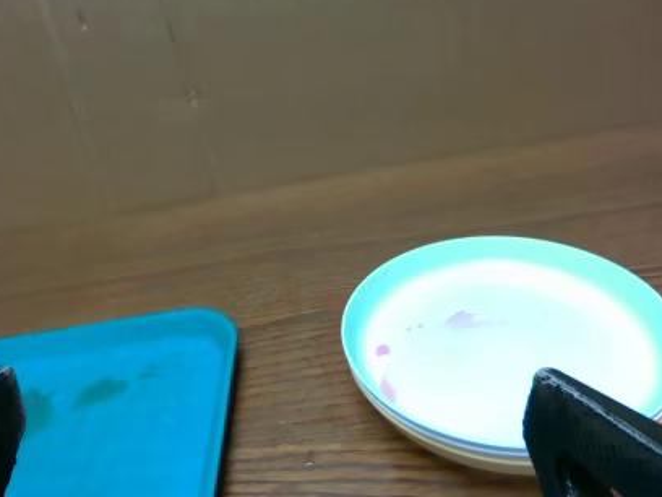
Moving forward 350 mm along where it's aimed, does the hand stay short of the turquoise tray seen at (125,380)?
A. No
B. Yes
A
Do I correct left or right to get aligned with the turquoise tray seen at (125,380)?
A. left
B. right
A
How far must I translate sideways so my jaws align with the teal plate seen at (482,309)?
A. right by 140 mm
B. left by 140 mm
A
Would the teal plate seen at (482,309) remain out ahead of the end effector after it moves 300 mm forward?
A. Yes
B. No
B
